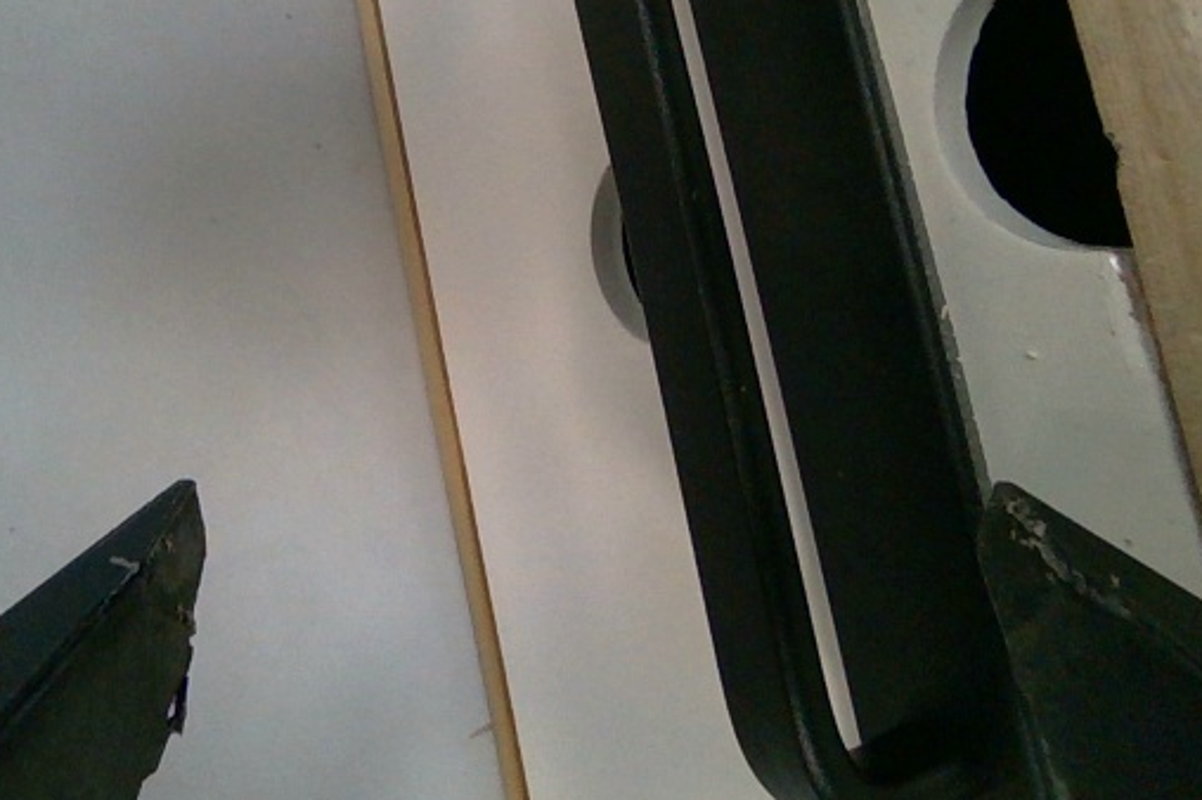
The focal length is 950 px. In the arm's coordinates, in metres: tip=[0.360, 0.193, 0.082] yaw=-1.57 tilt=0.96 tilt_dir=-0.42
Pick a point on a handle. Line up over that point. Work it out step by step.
Handle: at (687, 308)
Spot straight below the gripper: (187, 559)
Gap right in the picture ≈ 0.022 m
Gap up in the picture ≈ 0.028 m
Picture right, in the arm's axes = (cos(yaw), sin(yaw)) = (cos(-1.57), sin(-1.57)) = (0.001, -1.000)
Picture up, in the arm's axes = (-sin(yaw), cos(yaw)) = (1.000, 0.001)
Move = gap right × picture right + gap up × picture up = 0.022 × (0.001, -1.000) + 0.028 × (1.000, 0.001) = (0.028, -0.022) m
New position = tip + move = (0.360, 0.193) + (0.028, -0.022) = (0.388, 0.171) m
Distance to move = √(0.028² + (-0.022)²) = 0.036 m
Lined up to begin with (within 0.02 m)? 0.036 ≥ 0.02, so no
